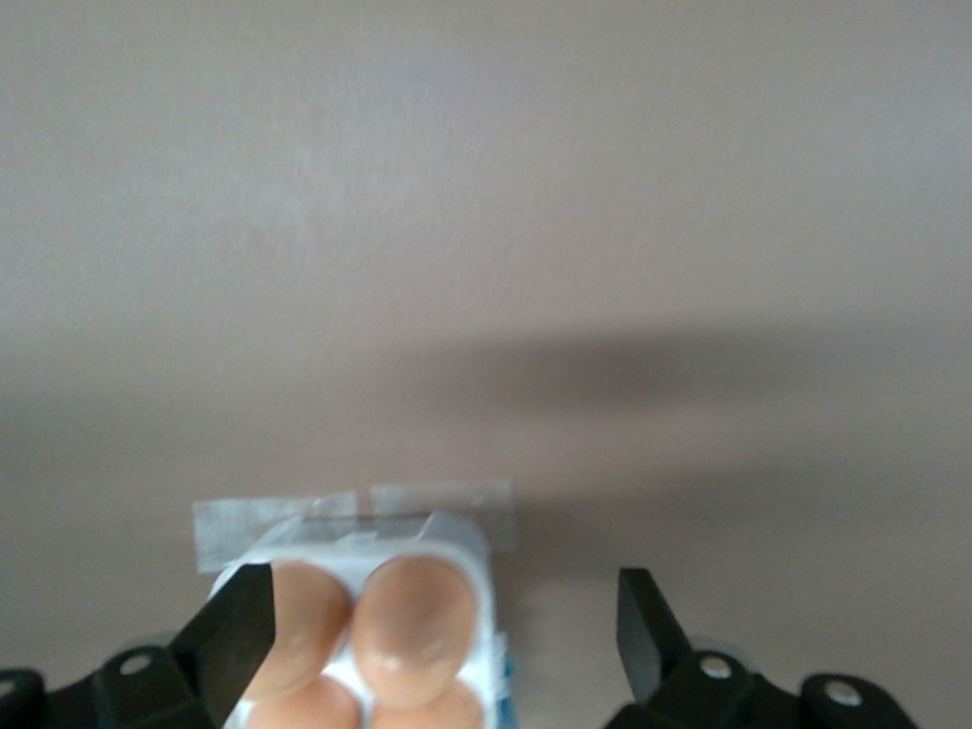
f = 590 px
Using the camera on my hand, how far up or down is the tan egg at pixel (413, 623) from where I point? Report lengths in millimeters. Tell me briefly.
Estimate: 28 millimetres down.

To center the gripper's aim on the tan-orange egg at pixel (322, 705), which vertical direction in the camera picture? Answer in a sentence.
That's a move down.

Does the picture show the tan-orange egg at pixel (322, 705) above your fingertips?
No.

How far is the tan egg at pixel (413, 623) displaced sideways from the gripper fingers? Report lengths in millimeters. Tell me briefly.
Something like 14 millimetres to the left.

